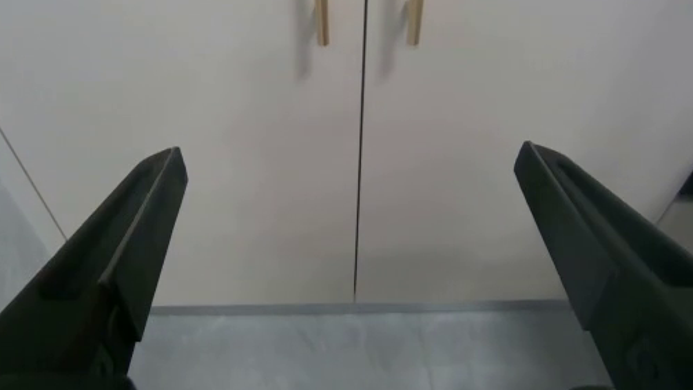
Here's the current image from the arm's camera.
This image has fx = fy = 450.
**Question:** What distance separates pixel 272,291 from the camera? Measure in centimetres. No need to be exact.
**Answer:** 71

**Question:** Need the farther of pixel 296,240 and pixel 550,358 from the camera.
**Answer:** pixel 550,358

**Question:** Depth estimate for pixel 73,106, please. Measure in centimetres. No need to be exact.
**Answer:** 44

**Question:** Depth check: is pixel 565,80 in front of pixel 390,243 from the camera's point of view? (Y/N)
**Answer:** Y

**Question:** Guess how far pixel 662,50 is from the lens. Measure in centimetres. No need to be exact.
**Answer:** 45

